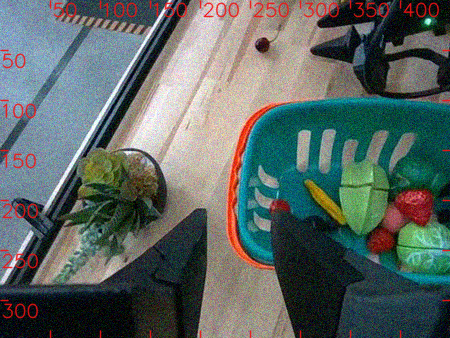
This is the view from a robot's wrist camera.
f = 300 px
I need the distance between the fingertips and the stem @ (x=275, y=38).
42.9 cm

